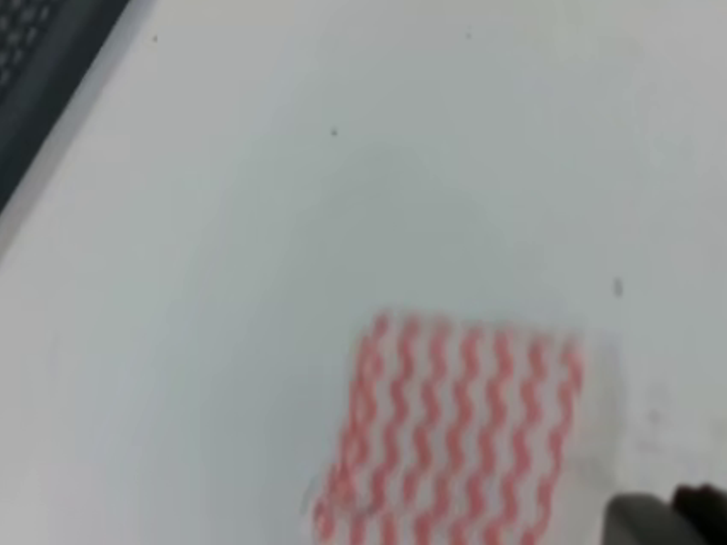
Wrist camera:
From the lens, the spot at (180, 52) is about 59.3 cm away.
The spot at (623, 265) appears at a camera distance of 45.2 cm.
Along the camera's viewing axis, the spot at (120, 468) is 46.6 cm out.
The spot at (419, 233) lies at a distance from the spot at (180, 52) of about 19.8 cm.
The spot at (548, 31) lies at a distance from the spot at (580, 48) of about 2.0 cm.
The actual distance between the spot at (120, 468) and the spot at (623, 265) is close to 23.9 cm.
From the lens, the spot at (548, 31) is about 52.7 cm away.
